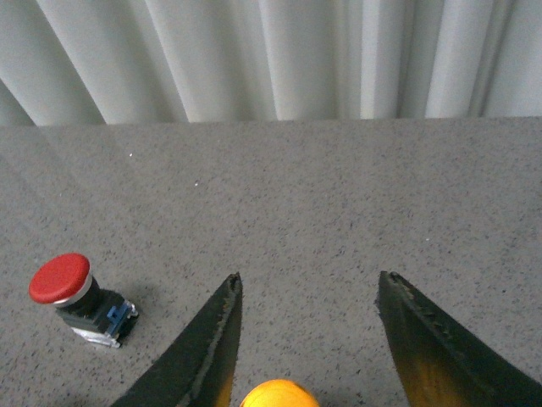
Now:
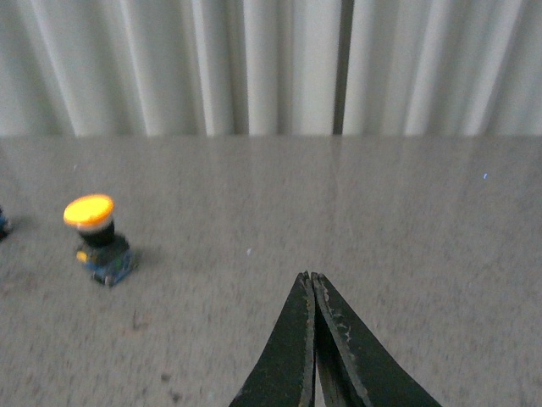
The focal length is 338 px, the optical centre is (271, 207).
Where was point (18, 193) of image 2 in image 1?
[135, 232]
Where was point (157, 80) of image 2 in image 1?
[295, 40]
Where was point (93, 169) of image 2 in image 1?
[220, 186]
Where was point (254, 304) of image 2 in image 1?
out of view
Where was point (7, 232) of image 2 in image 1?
[130, 321]
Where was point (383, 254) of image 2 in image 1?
out of view
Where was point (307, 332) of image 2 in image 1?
on the gripper
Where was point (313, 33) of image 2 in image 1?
out of view
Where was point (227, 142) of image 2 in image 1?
[401, 135]
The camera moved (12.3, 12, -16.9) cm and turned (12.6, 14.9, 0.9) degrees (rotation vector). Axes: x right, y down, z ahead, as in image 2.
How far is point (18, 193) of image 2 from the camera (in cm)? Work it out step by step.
Same point in image 1: (135, 232)
Lens distortion: small
With the camera's turn undone = (135, 232) rotated by (-12.6, -14.9, -0.9) degrees = (9, 324)
Disparity in y = 324 - 193 = 131 px
Pixels from centre = 324 - 207 = 117 px
Depth = (focal length × move down - pixels from centre × move ahead) / disparity = (338 × 12 - 117 × (-16.9)) / 131 = (4056 - (-1977.3)) / 131 = 6033.3 / 131 = 46.1 cm
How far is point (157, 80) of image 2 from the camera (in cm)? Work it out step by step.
Same point in image 1: (295, 40)
Lens distortion: small
With the camera's turn undone = (295, 40) rotated by (-12.6, -14.9, -0.9) degrees = (206, 123)
Disparity in x = 206 - 157 = 49 px
Pixels from centre = 206 - 271 = -65 px
Depth = (focal length × move right - pixels from centre × move ahead) / disparity = (338 × 12.3 - (-65) × (-16.9)) / 49 = (4157.4 - 1098.5) / 49 = 3058.9 / 49 = 62.4 cm
